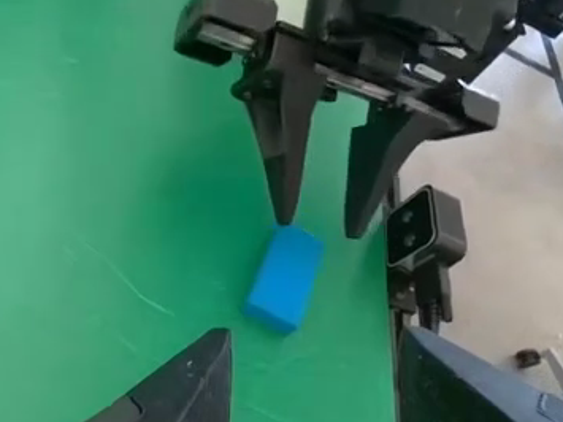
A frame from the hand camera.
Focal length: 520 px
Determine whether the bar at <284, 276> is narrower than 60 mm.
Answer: yes
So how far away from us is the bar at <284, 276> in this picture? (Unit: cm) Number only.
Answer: 27.8
